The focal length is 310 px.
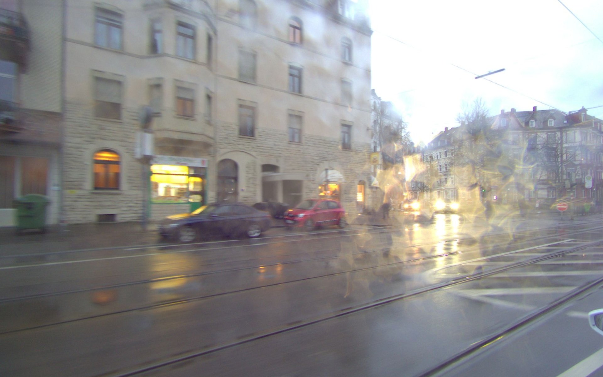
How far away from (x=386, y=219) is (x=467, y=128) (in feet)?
81.0

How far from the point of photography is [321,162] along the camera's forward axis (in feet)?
78.0

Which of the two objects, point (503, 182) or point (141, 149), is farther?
point (503, 182)

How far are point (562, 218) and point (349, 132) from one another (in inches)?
664

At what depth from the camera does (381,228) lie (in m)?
15.4

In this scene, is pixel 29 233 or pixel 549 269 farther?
pixel 549 269

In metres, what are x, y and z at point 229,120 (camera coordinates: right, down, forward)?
(-4.71, -4.27, 19.50)

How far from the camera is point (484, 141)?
42.7 metres

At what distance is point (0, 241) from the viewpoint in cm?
983

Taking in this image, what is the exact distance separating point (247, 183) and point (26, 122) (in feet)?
36.3

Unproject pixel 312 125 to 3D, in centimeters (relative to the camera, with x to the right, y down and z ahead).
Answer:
(67, -478, 2340)

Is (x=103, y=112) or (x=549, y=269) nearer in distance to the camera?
(x=103, y=112)

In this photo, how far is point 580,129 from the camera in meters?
63.4

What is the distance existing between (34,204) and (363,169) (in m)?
21.5

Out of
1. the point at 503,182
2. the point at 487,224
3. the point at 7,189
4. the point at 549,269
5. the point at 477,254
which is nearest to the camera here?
the point at 477,254

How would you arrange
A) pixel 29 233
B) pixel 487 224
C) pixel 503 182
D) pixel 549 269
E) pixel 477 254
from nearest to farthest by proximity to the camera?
pixel 477 254
pixel 29 233
pixel 549 269
pixel 487 224
pixel 503 182

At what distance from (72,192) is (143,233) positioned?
551cm

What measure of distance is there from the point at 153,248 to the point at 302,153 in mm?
11531

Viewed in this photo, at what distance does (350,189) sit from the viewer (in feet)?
83.8

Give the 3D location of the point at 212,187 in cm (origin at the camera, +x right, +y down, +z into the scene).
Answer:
(-554, -18, 1873)

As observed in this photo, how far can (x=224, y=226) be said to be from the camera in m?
12.5

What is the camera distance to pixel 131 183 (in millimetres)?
16272

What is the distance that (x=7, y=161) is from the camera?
13.8m
